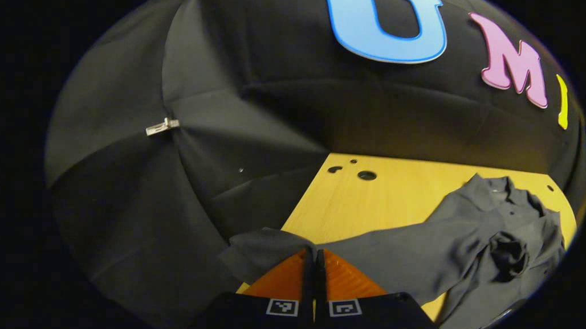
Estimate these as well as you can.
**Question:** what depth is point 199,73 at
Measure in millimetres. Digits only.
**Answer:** 432

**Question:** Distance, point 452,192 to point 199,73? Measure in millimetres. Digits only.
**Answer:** 776

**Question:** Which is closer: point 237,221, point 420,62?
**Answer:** point 420,62

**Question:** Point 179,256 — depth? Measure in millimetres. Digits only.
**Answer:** 410

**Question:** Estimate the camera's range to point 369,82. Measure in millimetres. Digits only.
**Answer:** 375

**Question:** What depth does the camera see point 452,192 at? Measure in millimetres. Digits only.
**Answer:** 306

